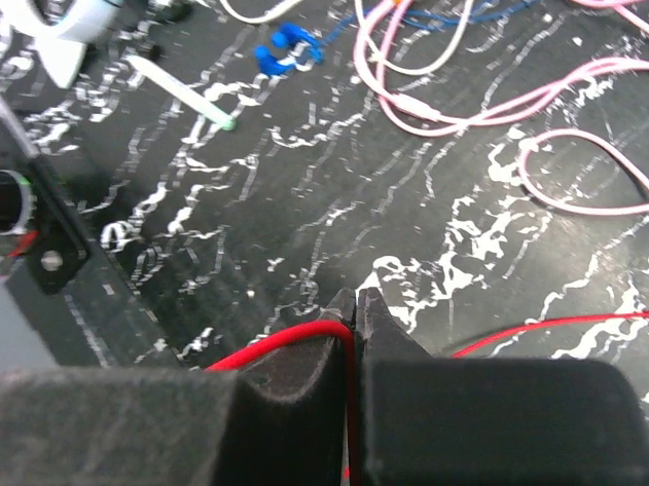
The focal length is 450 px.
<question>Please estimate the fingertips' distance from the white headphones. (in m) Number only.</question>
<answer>0.433</answer>
